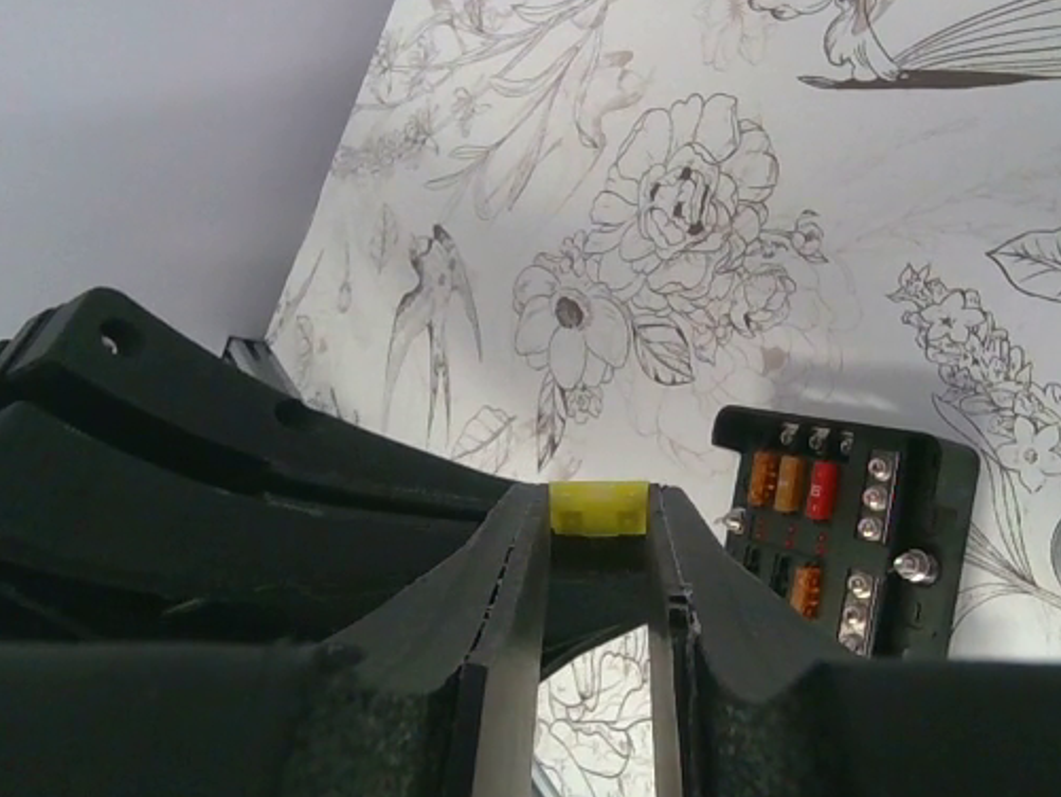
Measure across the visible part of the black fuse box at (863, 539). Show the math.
Physical span: about 8.4 cm
Endpoints: (727, 518), (962, 555)
Span in the image = sqrt((962 - 727)^2 + (555 - 518)^2) = 238 px
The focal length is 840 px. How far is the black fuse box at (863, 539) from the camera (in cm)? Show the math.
Distance = focal length * physical span / span in the image = 840 * 8.4 / 238 = 29.6 cm
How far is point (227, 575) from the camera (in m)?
0.133
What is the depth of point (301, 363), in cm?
64.6
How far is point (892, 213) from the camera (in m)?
0.311
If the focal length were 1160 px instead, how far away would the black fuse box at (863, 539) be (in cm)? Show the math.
Distance = focal length * physical span / span in the image = 1160 * 8.4 / 238 = 40.9 cm
